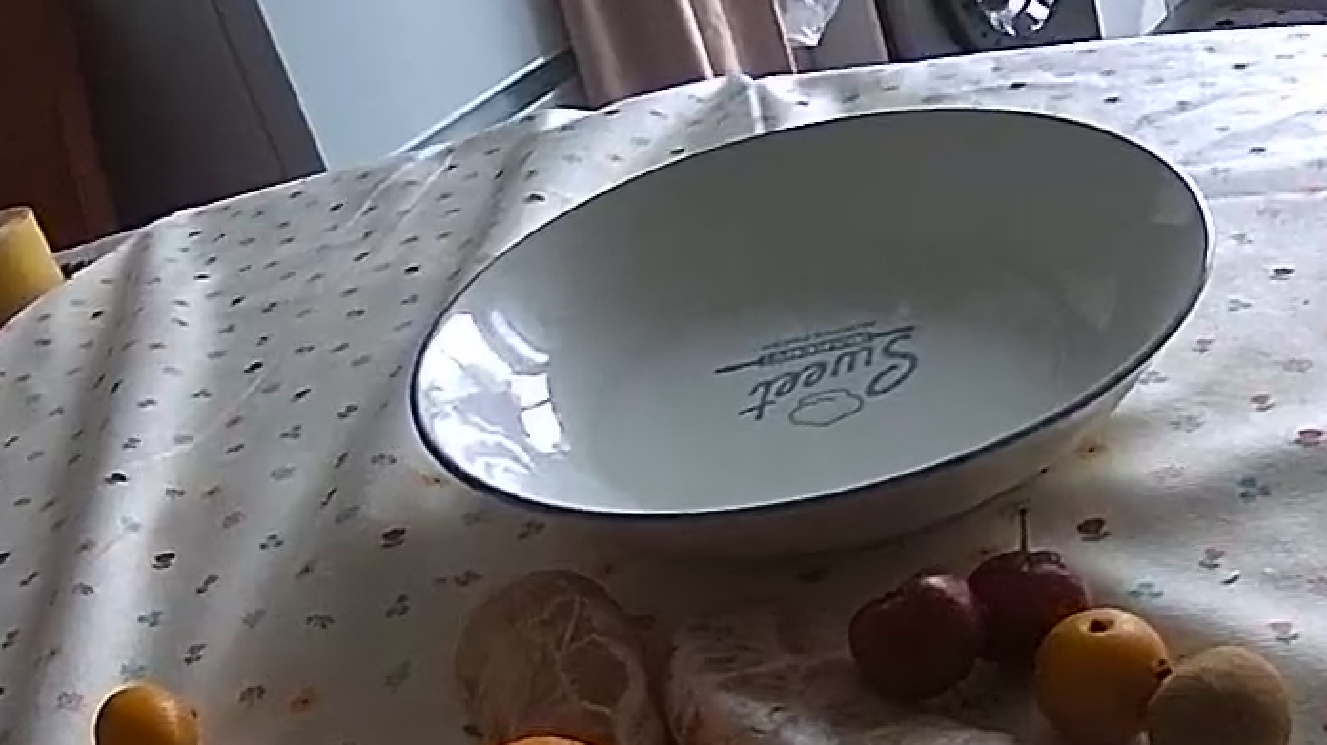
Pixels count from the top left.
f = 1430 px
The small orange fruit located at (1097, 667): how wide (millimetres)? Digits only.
23
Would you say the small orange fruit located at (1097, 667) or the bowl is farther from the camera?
bowl
